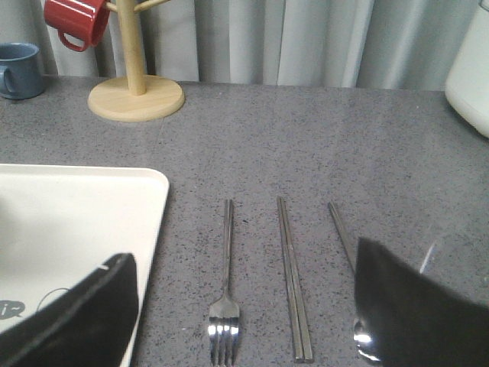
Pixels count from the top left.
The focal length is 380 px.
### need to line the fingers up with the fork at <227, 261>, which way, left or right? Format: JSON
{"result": "left"}

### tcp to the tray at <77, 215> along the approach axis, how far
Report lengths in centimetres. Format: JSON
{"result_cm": 25.7}

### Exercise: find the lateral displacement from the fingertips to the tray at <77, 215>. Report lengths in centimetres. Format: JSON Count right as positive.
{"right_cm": -17.7}

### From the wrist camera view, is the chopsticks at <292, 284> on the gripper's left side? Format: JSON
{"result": false}

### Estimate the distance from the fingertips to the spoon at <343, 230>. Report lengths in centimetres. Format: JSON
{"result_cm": 29.9}

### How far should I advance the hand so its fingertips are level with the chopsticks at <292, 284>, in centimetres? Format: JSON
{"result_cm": 18.4}

